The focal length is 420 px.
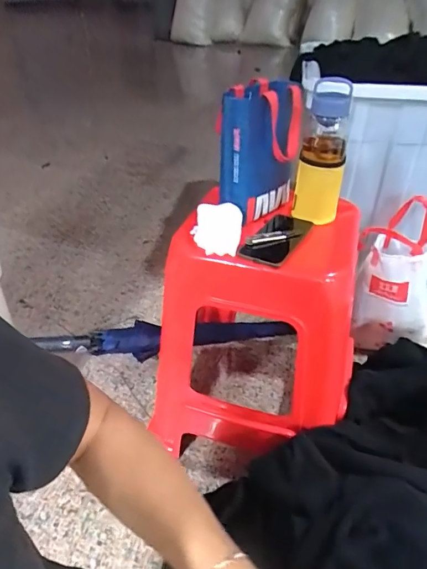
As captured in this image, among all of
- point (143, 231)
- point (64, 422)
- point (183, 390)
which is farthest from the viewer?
point (143, 231)

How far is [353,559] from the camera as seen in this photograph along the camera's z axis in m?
0.592

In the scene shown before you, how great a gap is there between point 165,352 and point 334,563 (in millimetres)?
429

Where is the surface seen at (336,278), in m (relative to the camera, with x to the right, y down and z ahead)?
(0.186, -0.009, 0.638)

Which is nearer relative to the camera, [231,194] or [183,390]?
[231,194]

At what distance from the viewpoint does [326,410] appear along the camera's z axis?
0.744 m

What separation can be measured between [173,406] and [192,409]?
0.037 meters

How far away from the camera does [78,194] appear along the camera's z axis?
1.805m

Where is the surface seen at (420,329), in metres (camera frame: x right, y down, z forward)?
(0.512, 0.112, 1.046)

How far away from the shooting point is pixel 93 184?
70.86 inches

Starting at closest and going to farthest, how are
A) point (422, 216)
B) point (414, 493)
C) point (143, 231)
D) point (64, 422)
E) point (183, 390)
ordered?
point (64, 422), point (414, 493), point (183, 390), point (422, 216), point (143, 231)

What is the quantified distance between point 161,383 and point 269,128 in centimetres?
50.8

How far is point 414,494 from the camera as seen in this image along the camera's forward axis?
0.615 metres

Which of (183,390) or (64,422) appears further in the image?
(183,390)

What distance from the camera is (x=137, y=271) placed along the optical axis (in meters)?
1.401

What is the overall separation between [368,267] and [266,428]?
47.8cm

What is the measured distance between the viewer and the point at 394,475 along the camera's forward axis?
64.8 cm

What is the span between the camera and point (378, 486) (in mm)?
637

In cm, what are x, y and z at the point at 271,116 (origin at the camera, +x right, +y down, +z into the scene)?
(8.4, -24.3, 60.9)

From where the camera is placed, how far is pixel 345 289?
2.109ft

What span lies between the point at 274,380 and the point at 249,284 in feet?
1.598

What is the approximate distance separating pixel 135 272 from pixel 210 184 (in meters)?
0.781

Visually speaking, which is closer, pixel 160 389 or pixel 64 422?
pixel 64 422
